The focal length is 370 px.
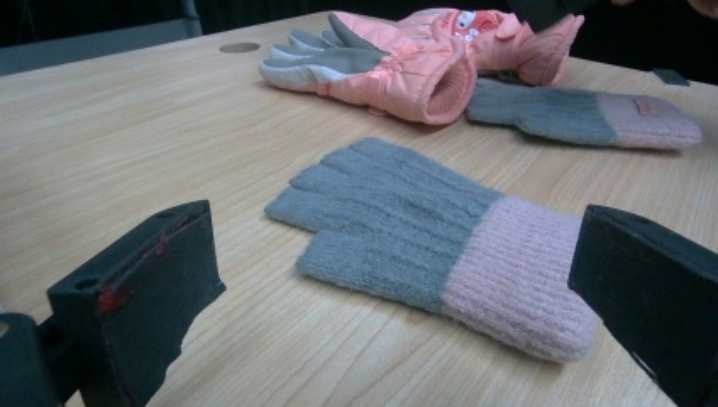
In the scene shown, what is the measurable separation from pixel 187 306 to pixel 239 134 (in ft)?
0.69

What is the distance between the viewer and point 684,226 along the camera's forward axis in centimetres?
19.7

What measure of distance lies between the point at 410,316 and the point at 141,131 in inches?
9.74

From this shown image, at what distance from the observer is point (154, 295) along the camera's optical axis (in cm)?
7.2

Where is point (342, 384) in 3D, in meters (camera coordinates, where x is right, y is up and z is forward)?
(-0.006, -0.063, 0.129)

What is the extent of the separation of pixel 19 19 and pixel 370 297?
1.76 m

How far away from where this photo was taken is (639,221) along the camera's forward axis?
7.8 centimetres

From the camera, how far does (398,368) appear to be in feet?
0.44

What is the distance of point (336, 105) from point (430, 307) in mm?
216

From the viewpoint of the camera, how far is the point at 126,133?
0.28 meters

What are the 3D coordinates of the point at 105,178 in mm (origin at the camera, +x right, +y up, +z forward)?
(-158, 16, 227)

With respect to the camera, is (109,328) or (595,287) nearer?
(109,328)

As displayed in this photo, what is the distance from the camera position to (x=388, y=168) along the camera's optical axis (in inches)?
8.61

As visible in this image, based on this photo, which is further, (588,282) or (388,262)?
(388,262)

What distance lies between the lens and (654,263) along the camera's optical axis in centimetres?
6.8

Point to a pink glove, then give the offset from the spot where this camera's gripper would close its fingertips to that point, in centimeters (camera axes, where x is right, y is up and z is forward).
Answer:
[381, 65], offset (0.8, 11.5, 17.3)

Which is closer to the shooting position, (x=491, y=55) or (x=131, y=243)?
(x=131, y=243)

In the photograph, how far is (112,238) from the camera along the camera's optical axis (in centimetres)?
18.5
